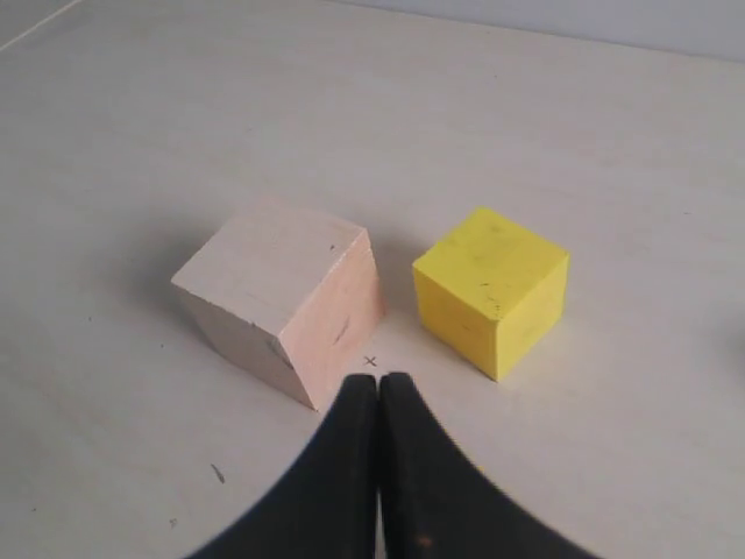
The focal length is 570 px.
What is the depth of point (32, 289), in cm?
44.1
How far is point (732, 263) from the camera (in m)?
0.368
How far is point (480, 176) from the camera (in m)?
0.442
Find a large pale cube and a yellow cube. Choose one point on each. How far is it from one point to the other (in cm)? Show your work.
Large pale cube: at (281, 297), depth ≈ 29.3 cm
Yellow cube: at (491, 285), depth ≈ 30.1 cm
Gap in the image plane ≈ 10.9 cm
Depth gap = 30.1 − 29.3 = 0.8 cm
Distance = √(gap in the image plane² + depth gap²) = √(10.9² + 0.8²) = 10.9 cm
